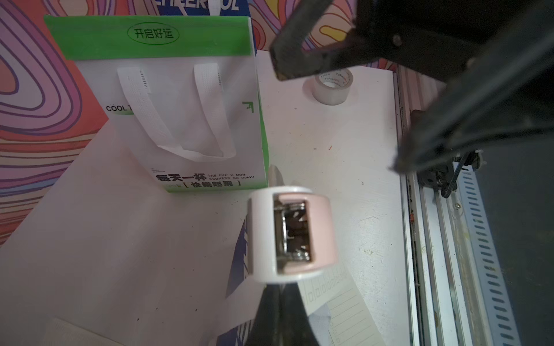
Query: When you look at this picture and think about how far things are from the camera, which would you say is nearer, pixel (70,236) or pixel (110,24)?
Result: pixel (110,24)
Query: When you look at this picture and think about how far things are from the camera, which would you say is nearer, pixel (316,17) or pixel (192,207)?
Result: pixel (316,17)
Query: When you look at this picture and think about how far things are from the camera, which would you say is nearer, pixel (261,232) or pixel (173,293)?
Result: pixel (261,232)
Query: Give me the range from the camera to pixel (322,139). Measure in mm. No need to be exact.
Result: 456
Query: What is the Euclidean distance between pixel (261,232) and pixel (110,24) (mm)? No need to be exact.
Result: 248
Query: how far apart pixel (316,17) and pixel (173,293)
Measure in mm. No need to be exact.
Result: 386
